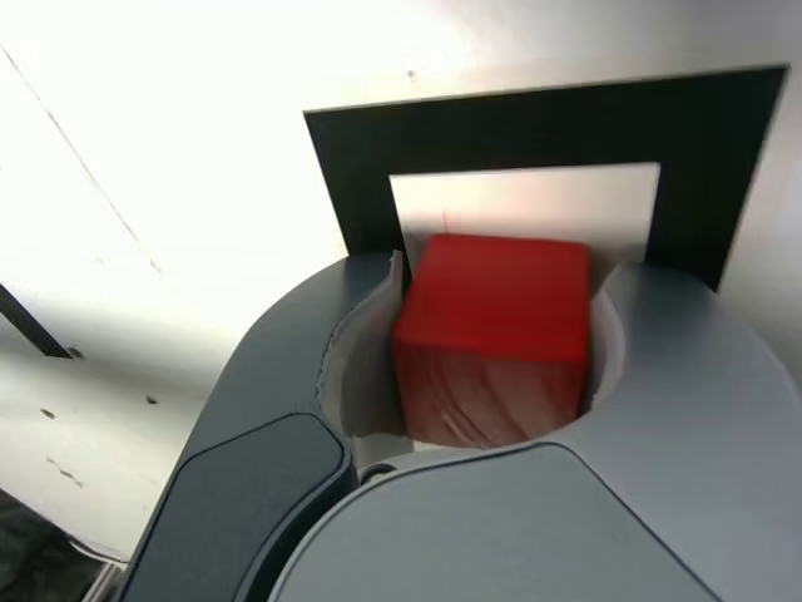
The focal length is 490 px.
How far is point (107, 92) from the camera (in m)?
0.13
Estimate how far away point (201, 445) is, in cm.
7.4
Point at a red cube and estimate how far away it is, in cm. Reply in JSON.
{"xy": [491, 332], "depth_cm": 10.3}
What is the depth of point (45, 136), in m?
0.14
